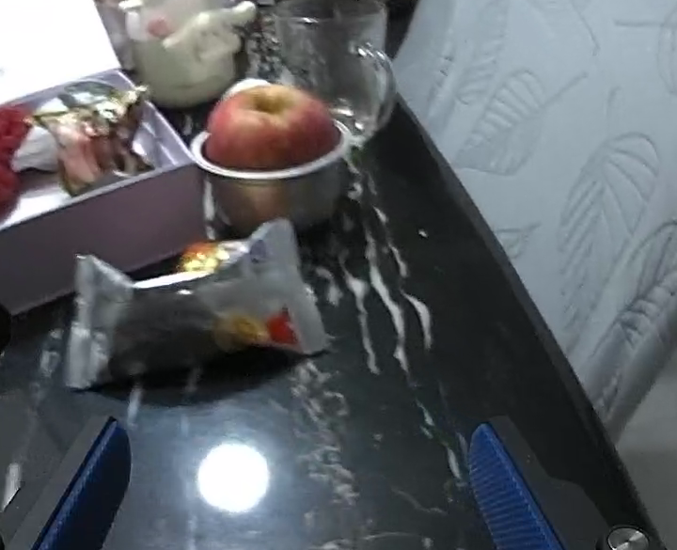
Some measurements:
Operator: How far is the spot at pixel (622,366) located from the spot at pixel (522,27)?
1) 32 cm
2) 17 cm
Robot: 1
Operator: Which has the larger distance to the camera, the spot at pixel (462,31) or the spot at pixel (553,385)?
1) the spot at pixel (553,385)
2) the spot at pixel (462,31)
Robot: 2
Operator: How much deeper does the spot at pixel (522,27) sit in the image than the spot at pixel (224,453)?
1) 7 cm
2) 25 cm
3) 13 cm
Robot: 2
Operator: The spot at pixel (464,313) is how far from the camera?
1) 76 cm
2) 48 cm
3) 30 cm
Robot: 3
